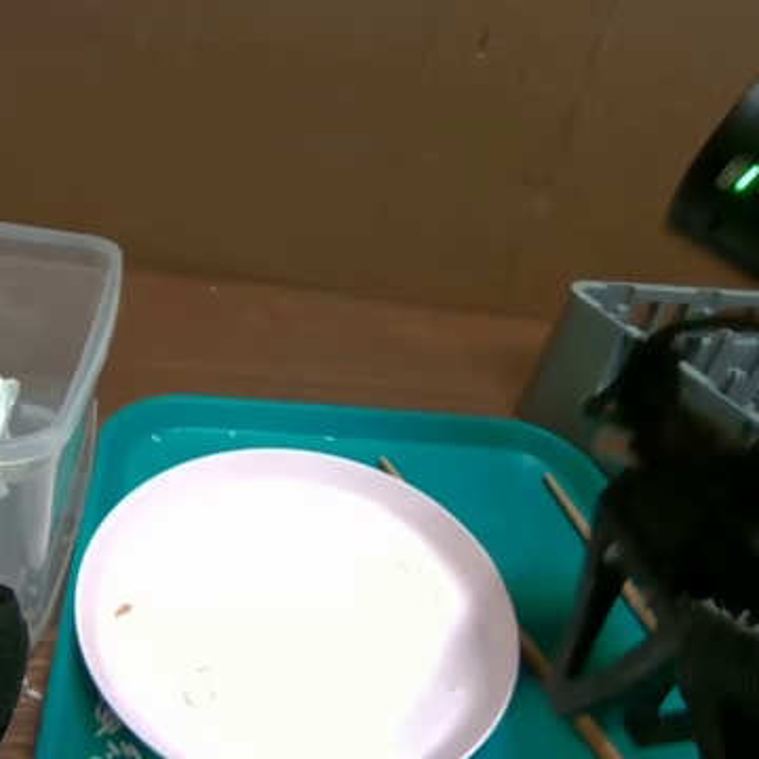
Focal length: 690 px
From the fingertips, how far forward (along the gripper axis) is the teal tray located at column 473, row 460?
30cm
Looking at the gripper, is the teal tray located at column 473, row 460 off to its left or its right?
right
